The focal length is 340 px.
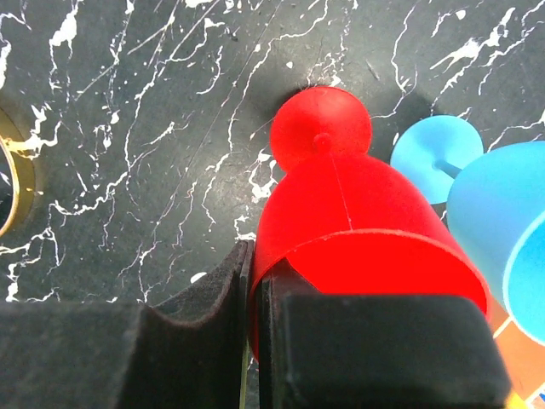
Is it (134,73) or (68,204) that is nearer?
(134,73)

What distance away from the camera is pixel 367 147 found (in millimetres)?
242

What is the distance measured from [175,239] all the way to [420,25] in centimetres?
26.2

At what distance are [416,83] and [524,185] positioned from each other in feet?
0.49

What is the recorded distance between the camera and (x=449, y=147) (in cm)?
26.4

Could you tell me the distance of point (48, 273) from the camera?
1.071 ft

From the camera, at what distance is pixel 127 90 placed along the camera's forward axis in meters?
0.26

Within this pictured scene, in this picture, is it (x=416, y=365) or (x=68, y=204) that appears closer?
(x=416, y=365)

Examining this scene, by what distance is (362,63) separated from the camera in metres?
0.25

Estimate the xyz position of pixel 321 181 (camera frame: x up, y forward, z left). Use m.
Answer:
(0.009, 0.114, -0.016)

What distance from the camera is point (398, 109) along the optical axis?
260mm

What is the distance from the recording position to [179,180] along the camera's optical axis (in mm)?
287

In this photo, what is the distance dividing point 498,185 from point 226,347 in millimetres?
132

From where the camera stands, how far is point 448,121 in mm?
259

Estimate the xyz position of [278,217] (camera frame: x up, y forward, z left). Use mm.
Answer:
(-3, 113, -2)

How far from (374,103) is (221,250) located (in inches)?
7.14

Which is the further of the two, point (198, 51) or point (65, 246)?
point (65, 246)

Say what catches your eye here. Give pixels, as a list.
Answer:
- light blue glass (499, 222)
